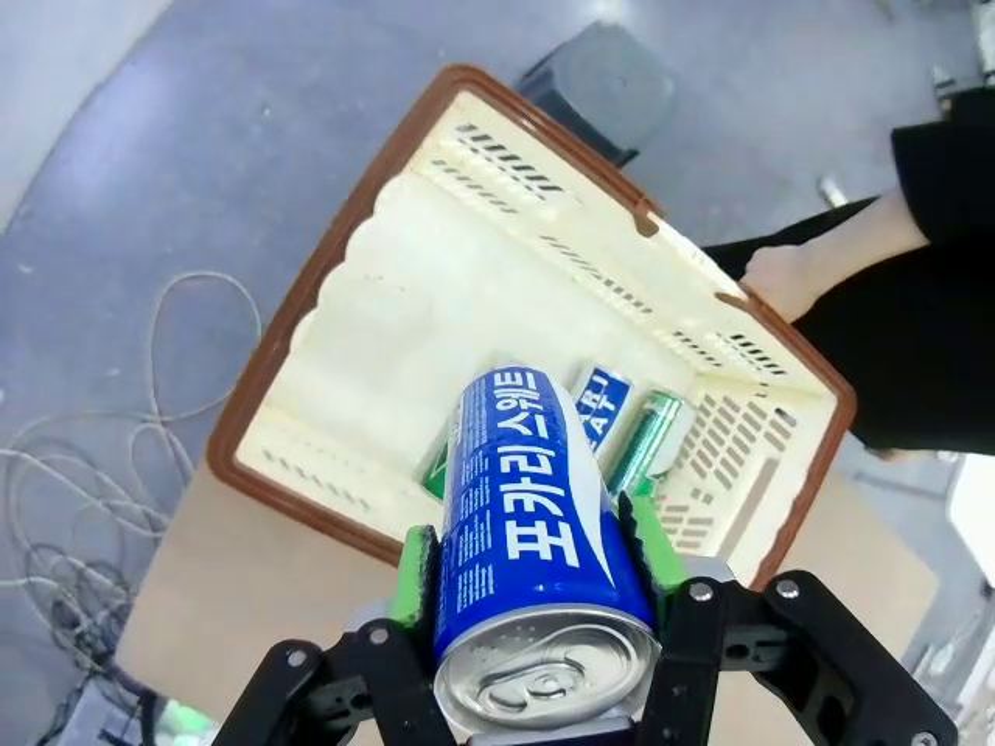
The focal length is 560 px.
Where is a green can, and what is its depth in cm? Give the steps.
Position in the image: (664, 420)
Opposite edges: (628, 437), (674, 460)
Apparent span = sqrt((674 - 628)^2 + (460 - 437)^2) = 51 px
Real span ≈ 5.3 cm
Distance = focal length * real span / apparent span = 560 * 5.3 / 51 = 58.2 cm
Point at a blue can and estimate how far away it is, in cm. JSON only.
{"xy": [544, 617], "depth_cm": 10.0}
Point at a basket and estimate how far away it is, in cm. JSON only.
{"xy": [488, 237], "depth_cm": 51.2}
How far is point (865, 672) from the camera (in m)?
0.078
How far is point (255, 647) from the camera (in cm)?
44.0
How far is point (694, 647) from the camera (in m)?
0.089
